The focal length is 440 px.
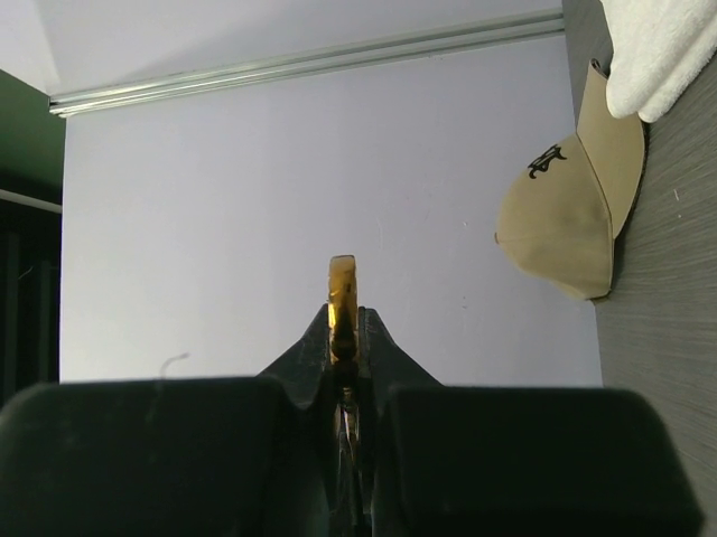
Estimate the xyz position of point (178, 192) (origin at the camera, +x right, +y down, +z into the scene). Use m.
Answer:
(-0.327, -0.135, 0.786)

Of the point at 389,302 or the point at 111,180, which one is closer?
the point at 389,302

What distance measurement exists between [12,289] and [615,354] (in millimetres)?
2693

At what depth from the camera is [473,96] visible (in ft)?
2.284

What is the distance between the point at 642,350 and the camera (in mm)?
439

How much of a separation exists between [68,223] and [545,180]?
834mm

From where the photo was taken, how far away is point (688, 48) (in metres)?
0.287

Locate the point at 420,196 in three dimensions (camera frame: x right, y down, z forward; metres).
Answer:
(0.096, -0.114, 0.700)

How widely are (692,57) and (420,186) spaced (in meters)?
0.430

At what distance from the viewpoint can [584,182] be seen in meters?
0.458

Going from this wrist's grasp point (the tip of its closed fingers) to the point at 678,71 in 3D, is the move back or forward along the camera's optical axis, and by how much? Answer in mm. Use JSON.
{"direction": "forward", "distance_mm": 156}

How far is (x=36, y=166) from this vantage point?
196.8 centimetres

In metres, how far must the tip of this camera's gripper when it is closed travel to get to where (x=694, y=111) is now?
0.329

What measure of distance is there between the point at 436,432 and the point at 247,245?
0.747 metres

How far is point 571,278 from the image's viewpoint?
0.494m

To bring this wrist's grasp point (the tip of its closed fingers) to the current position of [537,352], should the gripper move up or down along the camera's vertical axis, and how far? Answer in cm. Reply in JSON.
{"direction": "down", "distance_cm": 10.7}

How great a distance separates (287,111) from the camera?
0.759 m

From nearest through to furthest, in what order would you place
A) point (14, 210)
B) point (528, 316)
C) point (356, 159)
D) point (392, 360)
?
point (392, 360), point (528, 316), point (356, 159), point (14, 210)

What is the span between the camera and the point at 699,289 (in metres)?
0.328

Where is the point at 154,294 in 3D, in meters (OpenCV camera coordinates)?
(-0.368, 0.048, 0.780)

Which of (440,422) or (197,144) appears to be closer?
(440,422)

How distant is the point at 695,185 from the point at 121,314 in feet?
2.754

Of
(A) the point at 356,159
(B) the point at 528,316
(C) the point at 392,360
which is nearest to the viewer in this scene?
(C) the point at 392,360

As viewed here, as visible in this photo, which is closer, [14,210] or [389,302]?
[389,302]

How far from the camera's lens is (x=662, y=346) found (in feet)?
1.294

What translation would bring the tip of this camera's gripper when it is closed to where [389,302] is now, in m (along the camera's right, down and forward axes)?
(0.049, 0.037, 0.547)

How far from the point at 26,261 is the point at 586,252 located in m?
2.704
